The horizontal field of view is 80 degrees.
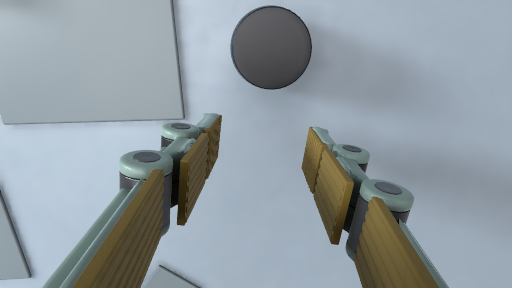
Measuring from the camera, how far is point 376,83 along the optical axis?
0.947ft

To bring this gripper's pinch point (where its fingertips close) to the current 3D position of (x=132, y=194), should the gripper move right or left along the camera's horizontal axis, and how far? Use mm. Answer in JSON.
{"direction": "left", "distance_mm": 44}

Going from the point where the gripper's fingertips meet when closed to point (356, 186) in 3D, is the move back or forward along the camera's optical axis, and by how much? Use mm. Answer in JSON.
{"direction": "back", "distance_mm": 58}

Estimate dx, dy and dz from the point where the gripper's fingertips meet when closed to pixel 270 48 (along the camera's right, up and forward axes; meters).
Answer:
(0.005, 0.066, -0.005)

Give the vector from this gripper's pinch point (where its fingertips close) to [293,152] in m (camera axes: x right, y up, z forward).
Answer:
(0.033, -0.003, 0.111)

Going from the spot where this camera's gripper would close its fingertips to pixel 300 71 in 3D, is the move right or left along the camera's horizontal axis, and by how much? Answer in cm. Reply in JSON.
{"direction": "right", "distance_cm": 2.4}

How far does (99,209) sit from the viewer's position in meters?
0.334

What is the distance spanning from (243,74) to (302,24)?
4.8cm

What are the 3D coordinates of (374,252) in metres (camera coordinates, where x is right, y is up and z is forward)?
(0.042, -0.038, 0.109)

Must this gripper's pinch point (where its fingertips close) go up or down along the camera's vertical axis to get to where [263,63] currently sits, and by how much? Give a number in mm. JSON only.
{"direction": "up", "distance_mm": 58}

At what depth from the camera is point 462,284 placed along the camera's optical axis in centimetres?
35.6

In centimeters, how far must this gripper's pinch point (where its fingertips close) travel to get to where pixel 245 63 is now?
5.9

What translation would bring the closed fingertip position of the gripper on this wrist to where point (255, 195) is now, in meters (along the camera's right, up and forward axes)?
(-0.005, -0.048, 0.126)

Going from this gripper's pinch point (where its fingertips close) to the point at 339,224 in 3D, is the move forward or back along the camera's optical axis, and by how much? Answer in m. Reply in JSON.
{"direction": "back", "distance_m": 0.062}

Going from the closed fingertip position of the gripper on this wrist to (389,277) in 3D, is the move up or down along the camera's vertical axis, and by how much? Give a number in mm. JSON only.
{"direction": "down", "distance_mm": 35}

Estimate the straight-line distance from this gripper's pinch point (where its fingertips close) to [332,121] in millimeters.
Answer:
125

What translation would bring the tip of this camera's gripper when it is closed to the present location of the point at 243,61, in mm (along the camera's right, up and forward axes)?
(-12, 59, -3)

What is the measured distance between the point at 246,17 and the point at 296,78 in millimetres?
49

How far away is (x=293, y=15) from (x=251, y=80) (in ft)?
0.154

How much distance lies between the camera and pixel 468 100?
0.958 ft
